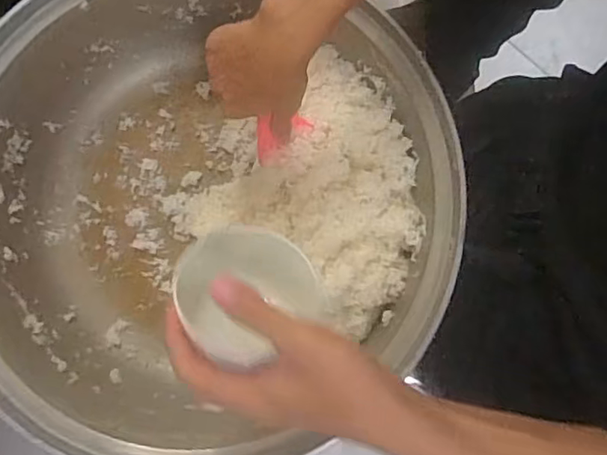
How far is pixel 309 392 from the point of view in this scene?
0.338 m

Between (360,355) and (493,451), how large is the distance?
0.097 meters

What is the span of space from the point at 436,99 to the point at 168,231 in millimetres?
341

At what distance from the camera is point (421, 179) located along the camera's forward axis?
1.815 ft

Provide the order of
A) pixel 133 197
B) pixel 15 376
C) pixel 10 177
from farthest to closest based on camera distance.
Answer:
pixel 133 197 > pixel 10 177 > pixel 15 376

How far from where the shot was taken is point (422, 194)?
55.1 cm

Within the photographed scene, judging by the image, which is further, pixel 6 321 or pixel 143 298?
pixel 143 298

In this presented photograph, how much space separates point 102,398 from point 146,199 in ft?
0.731

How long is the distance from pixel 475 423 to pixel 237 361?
5.76 inches

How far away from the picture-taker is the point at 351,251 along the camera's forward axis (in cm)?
55.6

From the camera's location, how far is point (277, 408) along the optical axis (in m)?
0.341

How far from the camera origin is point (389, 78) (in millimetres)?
549

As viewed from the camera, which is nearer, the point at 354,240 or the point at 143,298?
the point at 354,240

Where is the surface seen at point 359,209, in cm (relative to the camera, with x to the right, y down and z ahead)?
(5.4, -2.0, 56.1)

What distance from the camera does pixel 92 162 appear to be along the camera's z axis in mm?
661

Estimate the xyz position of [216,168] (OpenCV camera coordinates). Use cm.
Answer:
(-10.7, -7.5, 67.7)

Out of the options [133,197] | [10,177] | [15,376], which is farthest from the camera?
[133,197]

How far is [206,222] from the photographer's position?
2.104 feet

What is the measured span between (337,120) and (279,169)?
0.267ft

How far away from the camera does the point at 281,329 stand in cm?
33.4

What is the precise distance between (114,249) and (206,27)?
28.6 centimetres

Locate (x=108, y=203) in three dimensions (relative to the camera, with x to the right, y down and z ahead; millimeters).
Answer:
(-234, -31, 659)

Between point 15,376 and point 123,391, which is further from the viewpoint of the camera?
point 123,391
